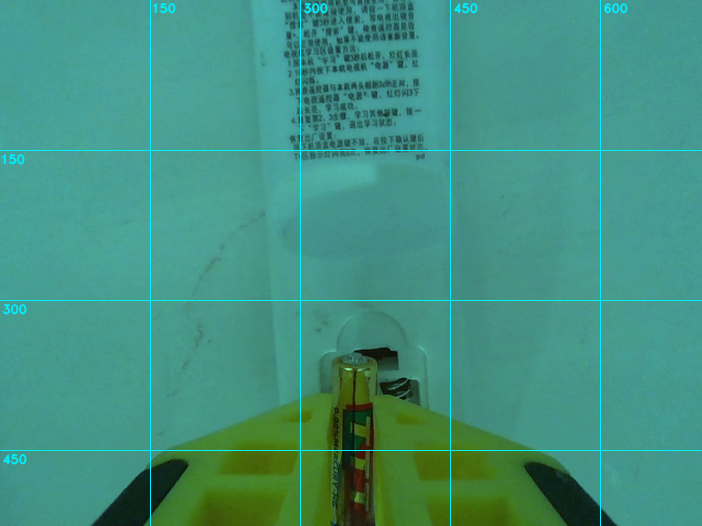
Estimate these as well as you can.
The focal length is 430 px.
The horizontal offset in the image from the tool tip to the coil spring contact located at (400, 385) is 1.1cm right.
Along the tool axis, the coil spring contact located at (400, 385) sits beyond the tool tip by 1.0cm.
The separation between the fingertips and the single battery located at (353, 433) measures 0.7cm.
